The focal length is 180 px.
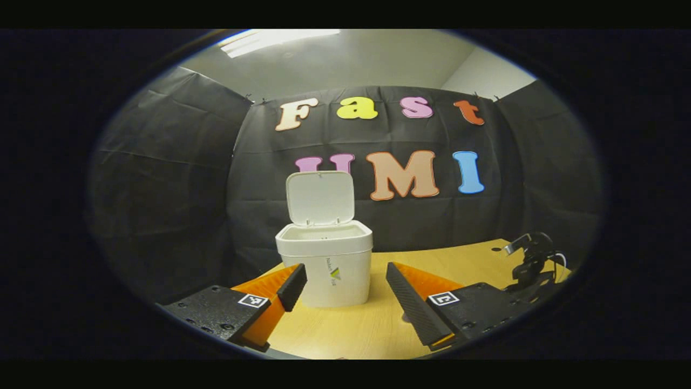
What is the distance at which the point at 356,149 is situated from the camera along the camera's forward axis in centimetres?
81.3

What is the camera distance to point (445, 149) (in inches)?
28.70

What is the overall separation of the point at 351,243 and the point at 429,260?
1.731ft

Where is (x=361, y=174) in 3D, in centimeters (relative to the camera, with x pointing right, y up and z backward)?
(8.0, 11.9, -81.3)

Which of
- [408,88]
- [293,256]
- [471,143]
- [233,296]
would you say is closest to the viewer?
[233,296]

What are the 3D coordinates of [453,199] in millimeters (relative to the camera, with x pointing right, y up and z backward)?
(537, -15, -721)

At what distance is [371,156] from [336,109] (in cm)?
39.2

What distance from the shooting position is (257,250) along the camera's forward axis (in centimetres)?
86.1

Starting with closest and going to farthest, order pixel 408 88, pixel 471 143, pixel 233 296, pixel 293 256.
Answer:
pixel 233 296 < pixel 293 256 < pixel 471 143 < pixel 408 88

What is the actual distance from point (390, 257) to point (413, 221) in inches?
9.03

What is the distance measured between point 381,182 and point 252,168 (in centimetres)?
73.3

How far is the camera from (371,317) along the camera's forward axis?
1.041ft

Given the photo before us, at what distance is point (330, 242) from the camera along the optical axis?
0.313 meters

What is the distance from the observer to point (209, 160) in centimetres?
70.3

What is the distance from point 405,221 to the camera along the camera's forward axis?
794mm

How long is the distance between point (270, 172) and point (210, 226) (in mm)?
505

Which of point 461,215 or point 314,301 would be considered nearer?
point 314,301

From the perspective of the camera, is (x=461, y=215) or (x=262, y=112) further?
(x=262, y=112)

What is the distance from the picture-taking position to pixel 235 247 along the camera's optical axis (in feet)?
2.837

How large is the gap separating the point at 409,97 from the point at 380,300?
1125 millimetres

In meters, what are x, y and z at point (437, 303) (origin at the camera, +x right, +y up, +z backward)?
(0.047, -0.063, -0.062)

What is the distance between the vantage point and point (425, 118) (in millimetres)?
766

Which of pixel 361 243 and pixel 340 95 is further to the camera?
pixel 340 95
